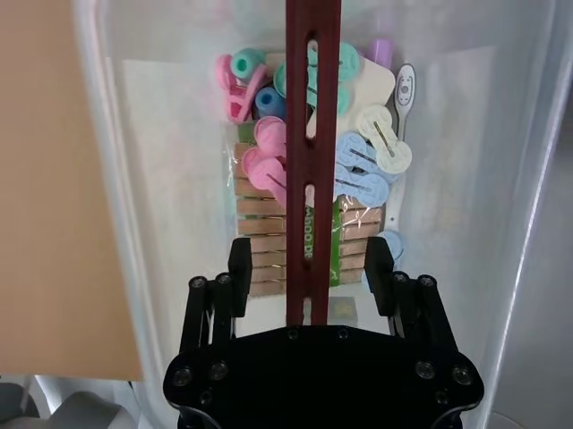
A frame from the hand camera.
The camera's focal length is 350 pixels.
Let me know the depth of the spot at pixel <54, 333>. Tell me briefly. 0.460 m or so.
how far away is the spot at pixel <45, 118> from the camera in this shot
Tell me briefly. Roughly 0.356 m from the viewpoint.
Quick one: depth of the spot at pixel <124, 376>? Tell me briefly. Roughly 0.474 m.
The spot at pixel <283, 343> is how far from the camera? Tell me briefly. That's 0.119 m.
